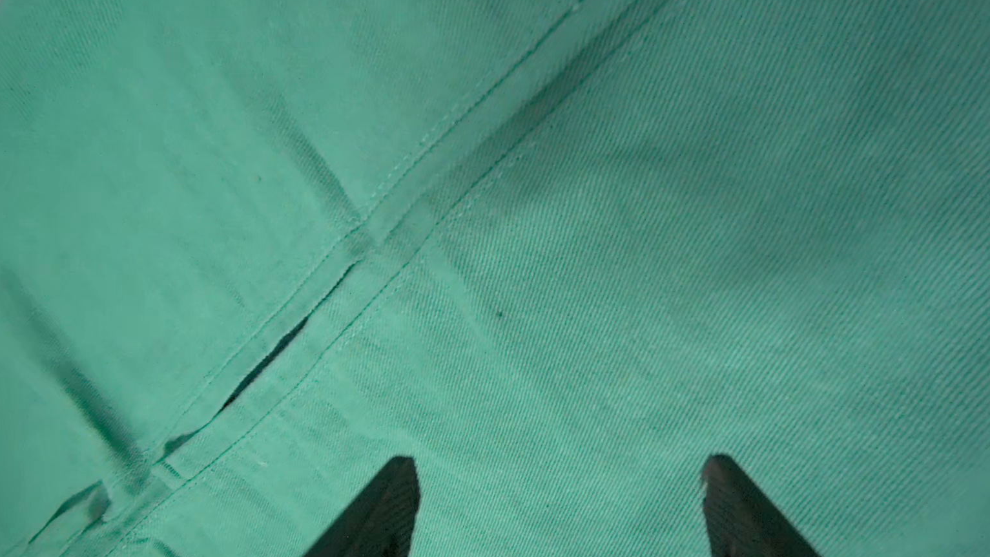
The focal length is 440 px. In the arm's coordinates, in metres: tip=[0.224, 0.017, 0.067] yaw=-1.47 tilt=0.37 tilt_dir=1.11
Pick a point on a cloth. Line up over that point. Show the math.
Cloth: at (662, 163)
Going straight down, the gripper lands at: (596, 357)
Error right in the image ≈ 0.016 m
Error up in the image ≈ 0.062 m
Image right, in the arm's axes = (cos(yaw), sin(yaw)) = (cos(-1.47), sin(-1.47)) = (0.101, -0.995)
Image up, in the arm's axes = (-sin(yaw), cos(yaw)) = (0.995, 0.101)
Move = error right × image right + error up × image up = 0.016 × (0.101, -0.995) + 0.062 × (0.995, 0.101) = (0.063, -0.010) m
Goal = tip + move = (0.224, 0.017) + (0.063, -0.010) = (0.287, 0.007) m
Length of the move = √(0.063² + (-0.010)²) = 0.064 m
Lined up before moving (within 0.02 m)? 0.064 ≥ 0.02, so no
